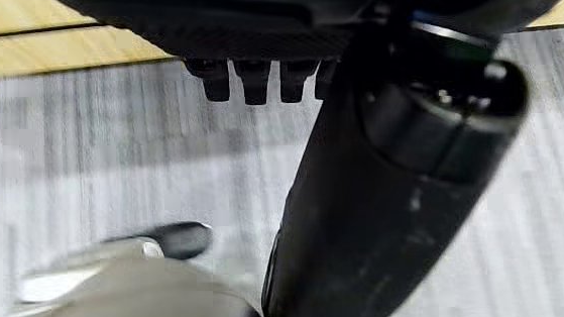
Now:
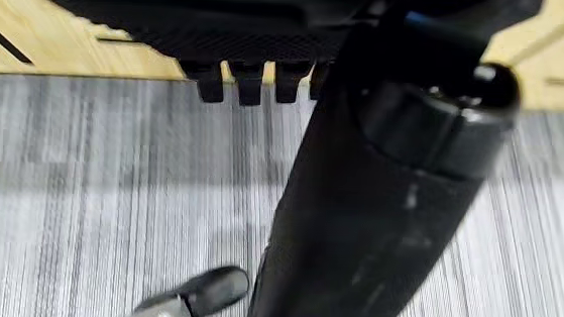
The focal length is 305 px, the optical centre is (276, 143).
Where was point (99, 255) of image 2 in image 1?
hidden
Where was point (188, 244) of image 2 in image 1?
hidden
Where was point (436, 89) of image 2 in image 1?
on the gripper
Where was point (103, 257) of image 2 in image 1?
hidden
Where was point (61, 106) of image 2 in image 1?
hidden
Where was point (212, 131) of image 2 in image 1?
hidden
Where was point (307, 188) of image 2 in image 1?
on the gripper
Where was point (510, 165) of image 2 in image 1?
out of view
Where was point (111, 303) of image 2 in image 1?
hidden
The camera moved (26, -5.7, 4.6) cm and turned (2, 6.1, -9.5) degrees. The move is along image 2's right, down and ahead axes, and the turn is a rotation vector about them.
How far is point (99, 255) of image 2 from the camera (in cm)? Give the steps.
Match in image 1: hidden, so can't triangulate
Depth by eye ≈ 55.6 cm
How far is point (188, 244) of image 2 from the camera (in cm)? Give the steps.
Match in image 1: hidden, so can't triangulate
Depth by eye ≈ 58.7 cm
